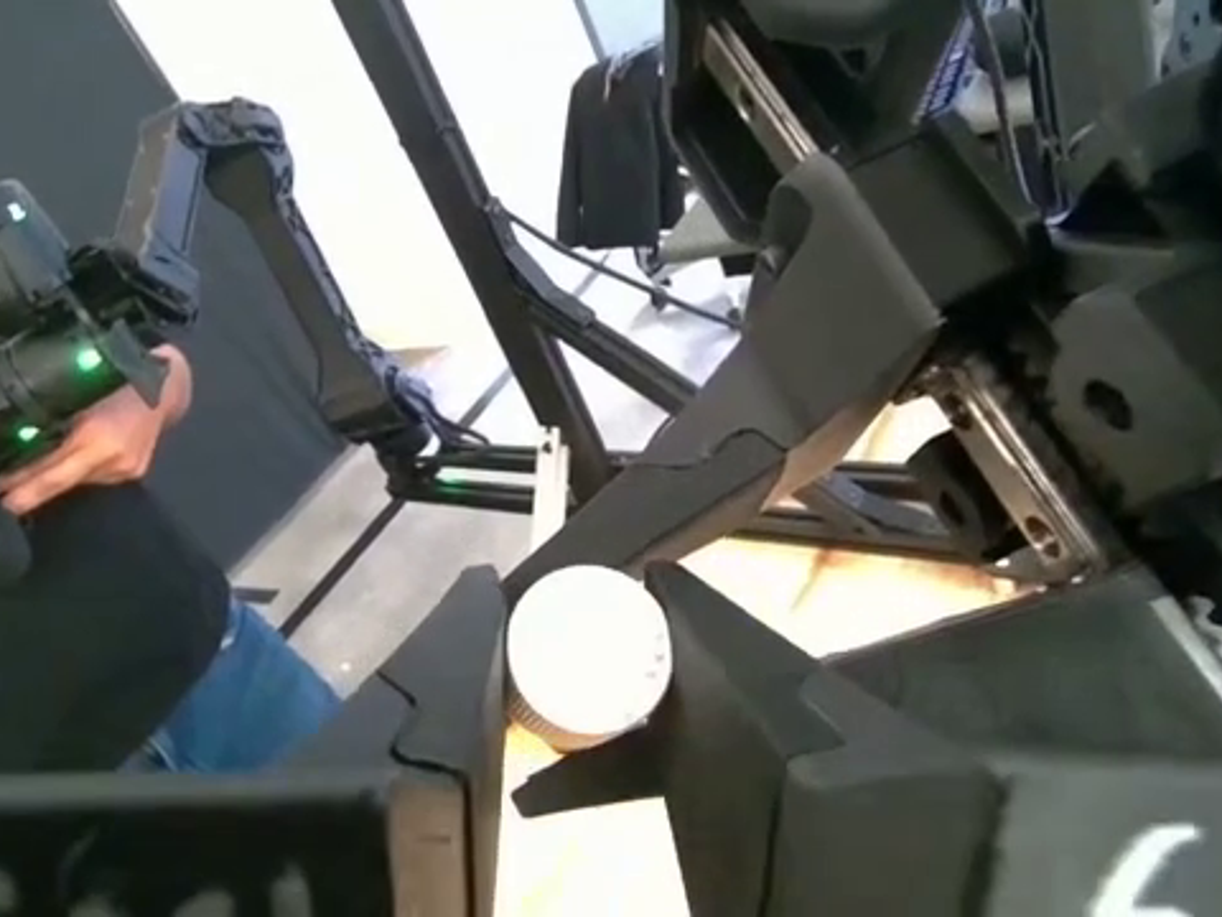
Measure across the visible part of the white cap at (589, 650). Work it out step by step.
Actual size ≈ 1.9 cm
Edge pixels: (589, 566), (589, 745)
Size in pixels = 745 − 566 = 179 px
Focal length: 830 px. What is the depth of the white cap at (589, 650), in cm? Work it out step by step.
Depth = focal length × actual size ÷ size in pixels = 830 × 1.9 ÷ 179 = 8.8 cm
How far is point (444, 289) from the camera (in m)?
3.09
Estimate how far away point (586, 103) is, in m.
2.18
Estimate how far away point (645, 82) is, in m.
2.10
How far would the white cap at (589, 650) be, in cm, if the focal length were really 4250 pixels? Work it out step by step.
Depth = focal length × actual size ÷ size in pixels = 4250 × 1.9 ÷ 179 = 45.1 cm
